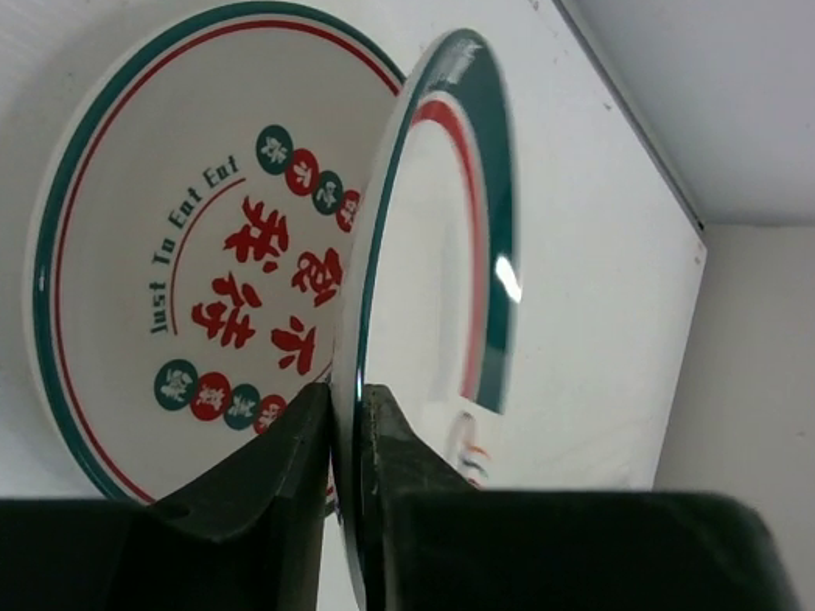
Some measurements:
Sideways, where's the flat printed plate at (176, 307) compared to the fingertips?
left 57mm

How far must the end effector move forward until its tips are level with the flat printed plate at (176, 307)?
51mm

